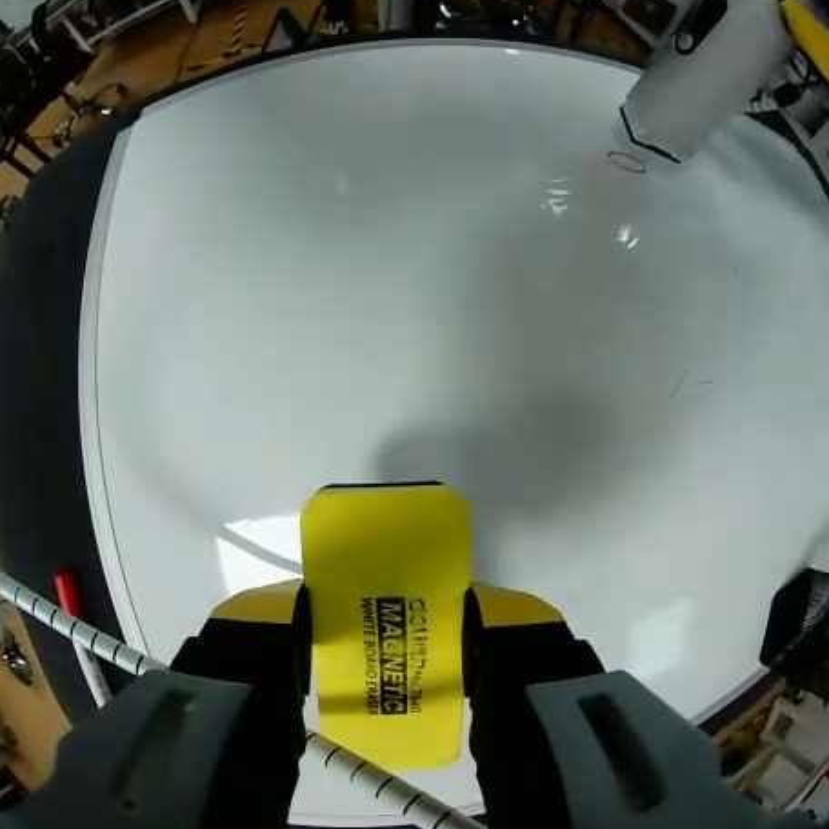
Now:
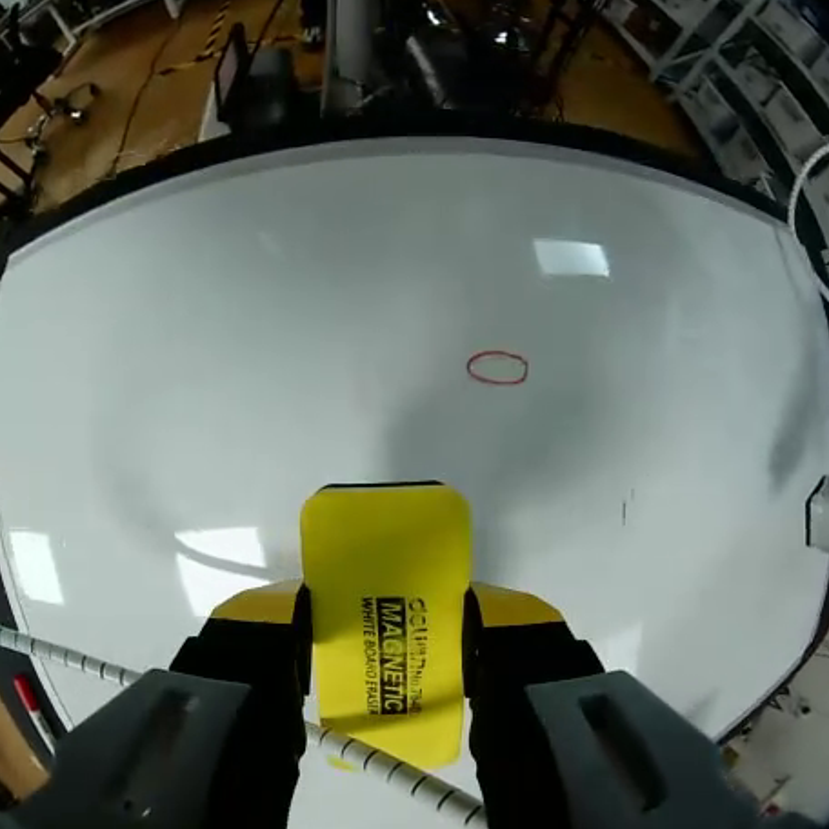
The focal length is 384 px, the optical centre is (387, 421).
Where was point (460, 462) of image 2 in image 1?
[624, 210]
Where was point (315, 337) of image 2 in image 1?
[500, 125]
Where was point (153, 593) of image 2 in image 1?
[346, 325]
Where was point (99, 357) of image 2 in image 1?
[287, 136]
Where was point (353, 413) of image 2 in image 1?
[543, 168]
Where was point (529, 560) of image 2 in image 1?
[691, 294]
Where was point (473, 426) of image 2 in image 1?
[624, 190]
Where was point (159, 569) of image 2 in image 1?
[359, 294]
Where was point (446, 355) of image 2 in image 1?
[592, 148]
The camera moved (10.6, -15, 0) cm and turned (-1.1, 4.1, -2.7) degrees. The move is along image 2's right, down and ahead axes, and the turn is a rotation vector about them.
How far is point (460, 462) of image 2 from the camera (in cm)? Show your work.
In image 1: (624, 210)
Lens distortion: too large to triangulate
Depth by eye ≈ 18.8 cm
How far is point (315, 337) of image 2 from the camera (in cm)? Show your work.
In image 1: (500, 125)
Lens distortion: too large to triangulate
Depth by eye ≈ 18.8 cm
